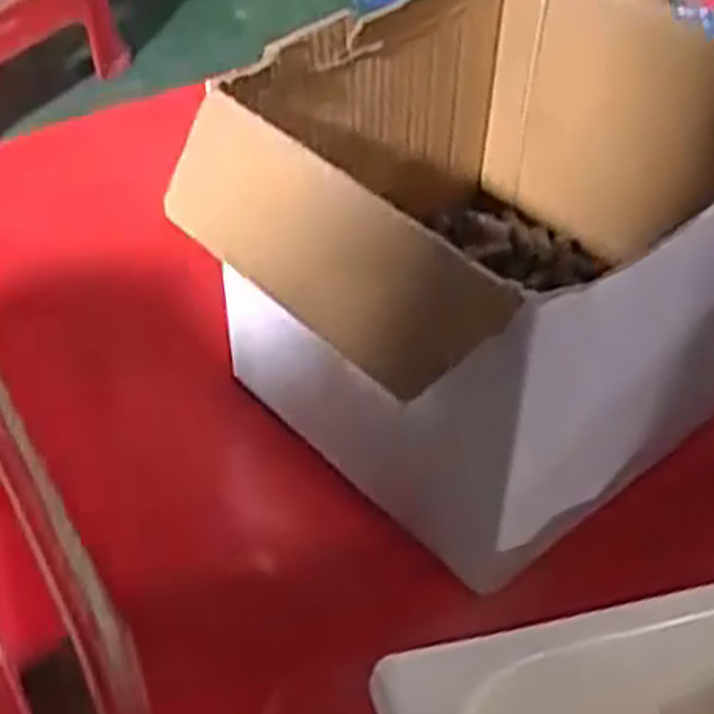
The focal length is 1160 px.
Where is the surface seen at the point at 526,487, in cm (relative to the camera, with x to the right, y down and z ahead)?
(4.5, 3.5, 31.6)

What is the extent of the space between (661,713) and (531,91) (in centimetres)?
21.3

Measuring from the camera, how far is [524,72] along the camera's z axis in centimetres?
40.0

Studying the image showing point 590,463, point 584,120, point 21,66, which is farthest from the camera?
point 21,66

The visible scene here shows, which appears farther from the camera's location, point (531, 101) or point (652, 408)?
point (531, 101)

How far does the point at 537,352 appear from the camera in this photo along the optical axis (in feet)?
0.894

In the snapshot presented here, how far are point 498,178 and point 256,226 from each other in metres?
0.147

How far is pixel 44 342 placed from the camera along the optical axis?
1.444ft

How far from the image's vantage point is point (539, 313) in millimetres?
264

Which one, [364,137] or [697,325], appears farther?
[364,137]

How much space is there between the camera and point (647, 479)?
38.6 cm

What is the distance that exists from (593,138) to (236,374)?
0.155 meters

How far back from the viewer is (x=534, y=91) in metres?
0.404

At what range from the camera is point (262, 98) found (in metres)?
0.346

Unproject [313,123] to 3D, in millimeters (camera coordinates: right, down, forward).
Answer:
(-14, -75, 368)

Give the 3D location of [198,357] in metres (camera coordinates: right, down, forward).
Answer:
(-0.056, 0.000, 0.411)

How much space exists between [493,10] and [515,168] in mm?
73

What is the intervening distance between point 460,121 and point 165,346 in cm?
13.2

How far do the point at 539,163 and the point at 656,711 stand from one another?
0.700ft

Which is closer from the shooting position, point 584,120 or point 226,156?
point 226,156

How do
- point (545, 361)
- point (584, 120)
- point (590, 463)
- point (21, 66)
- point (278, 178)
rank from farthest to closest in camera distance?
point (21, 66) → point (584, 120) → point (590, 463) → point (278, 178) → point (545, 361)

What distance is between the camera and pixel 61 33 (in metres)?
1.280

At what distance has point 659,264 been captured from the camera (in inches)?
11.19
